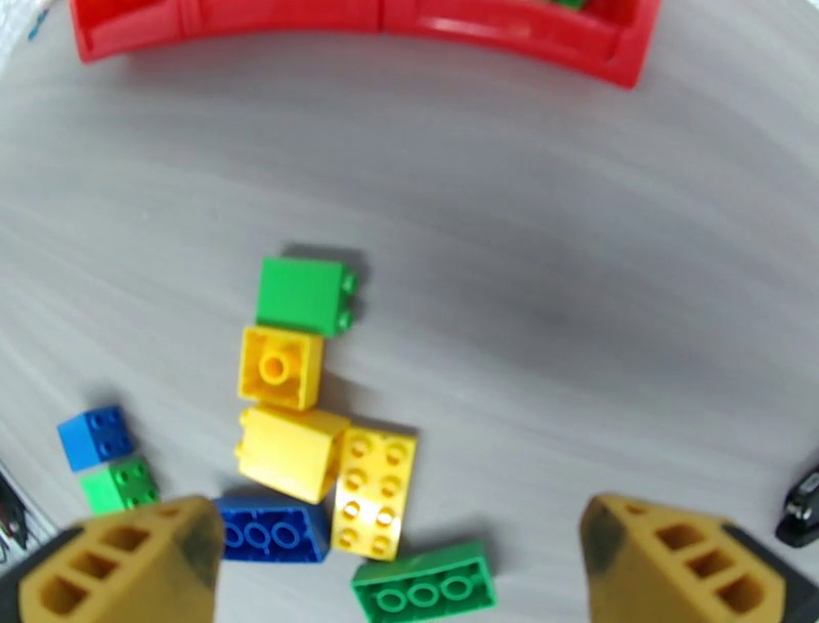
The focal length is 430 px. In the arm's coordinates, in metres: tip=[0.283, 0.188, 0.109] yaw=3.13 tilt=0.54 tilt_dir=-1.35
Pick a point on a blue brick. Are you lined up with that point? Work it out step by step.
Blue brick: at (270, 528)
Where the gripper would land: (443, 434)
Gap right in the picture: about -0.080 m
Gap up in the picture: about -0.049 m
Picture right, in the arm's axes = (cos(yaw), sin(yaw)) = (cos(3.13), sin(3.13)) = (-1.000, 0.012)
Picture up, in the arm's axes = (-sin(yaw), cos(yaw)) = (-0.012, -1.000)
Move = gap right * picture right + gap up * picture up = -0.080 * (-1.000, 0.012) + (-0.049) * (-0.012, -1.000) = (0.081, 0.048) m
Goal = tip + move = (0.283, 0.188) + (0.081, 0.048) = (0.364, 0.236) m
Distance to move = sqrt(0.081^2 + 0.048^2) = 0.094 m
Lined up (within 0.02 m)? 0.094 >= 0.02, so no
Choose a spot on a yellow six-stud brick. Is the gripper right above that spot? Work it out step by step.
Yellow six-stud brick: at (377, 492)
Where the gripper would land: (443, 434)
Gap right in the picture: about -0.029 m
Gap up in the picture: about -0.026 m
Picture right, in the arm's axes = (cos(yaw), sin(yaw)) = (cos(3.13), sin(3.13)) = (-1.000, 0.012)
Picture up, in the arm's axes = (-sin(yaw), cos(yaw)) = (-0.012, -1.000)
Move = gap right * picture right + gap up * picture up = -0.029 * (-1.000, 0.012) + (-0.026) * (-0.012, -1.000) = (0.029, 0.026) m
Goal = tip + move = (0.283, 0.188) + (0.029, 0.026) = (0.312, 0.214) m
Distance to move = sqrt(0.029^2 + 0.026^2) = 0.039 m
Lined up (within 0.02 m)? 0.039 >= 0.02, so no
